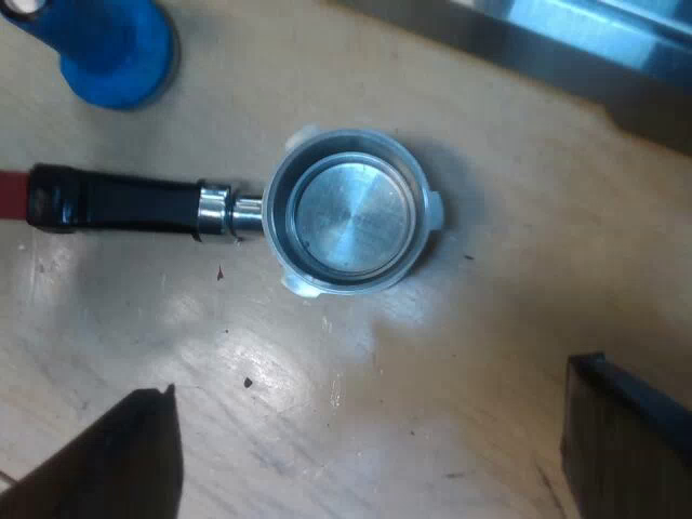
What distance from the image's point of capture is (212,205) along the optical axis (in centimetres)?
25.1

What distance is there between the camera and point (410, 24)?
0.808 feet

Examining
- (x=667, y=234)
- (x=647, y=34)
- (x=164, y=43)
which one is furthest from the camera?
(x=164, y=43)

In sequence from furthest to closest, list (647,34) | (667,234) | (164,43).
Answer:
1. (164,43)
2. (667,234)
3. (647,34)

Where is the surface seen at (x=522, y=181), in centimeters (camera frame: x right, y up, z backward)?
(6.5, 3.5, -25.7)

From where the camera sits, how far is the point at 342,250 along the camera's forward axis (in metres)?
0.25

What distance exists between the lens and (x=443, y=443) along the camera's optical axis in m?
0.26

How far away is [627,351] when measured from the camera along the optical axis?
248 mm

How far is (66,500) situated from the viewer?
0.07 meters

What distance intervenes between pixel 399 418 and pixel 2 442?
0.17m

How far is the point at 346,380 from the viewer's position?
0.27m

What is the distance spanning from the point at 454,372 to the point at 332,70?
0.13 m

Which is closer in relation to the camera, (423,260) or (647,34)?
(647,34)

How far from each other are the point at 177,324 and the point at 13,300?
0.08 m

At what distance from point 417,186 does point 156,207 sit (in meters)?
0.10

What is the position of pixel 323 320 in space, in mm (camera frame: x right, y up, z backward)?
(-13, -20, -268)

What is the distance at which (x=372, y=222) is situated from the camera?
9.68 inches

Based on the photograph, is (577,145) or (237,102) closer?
(577,145)

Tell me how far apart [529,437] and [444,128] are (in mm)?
124

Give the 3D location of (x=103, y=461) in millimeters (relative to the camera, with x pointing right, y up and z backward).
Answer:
(-31, -23, -82)

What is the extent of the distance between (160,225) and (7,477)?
0.448ft

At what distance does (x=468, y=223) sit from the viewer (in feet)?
0.85

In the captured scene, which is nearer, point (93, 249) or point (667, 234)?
point (667, 234)
